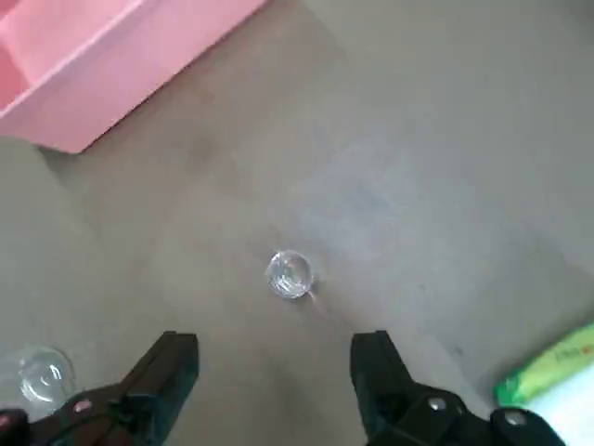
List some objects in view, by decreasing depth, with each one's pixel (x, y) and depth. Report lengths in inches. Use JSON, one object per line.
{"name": "small clear glass", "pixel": [47, 379], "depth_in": 14.5}
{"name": "small clear glass", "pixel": [290, 274], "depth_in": 13.6}
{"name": "green plastic package", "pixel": [574, 352], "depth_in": 10.5}

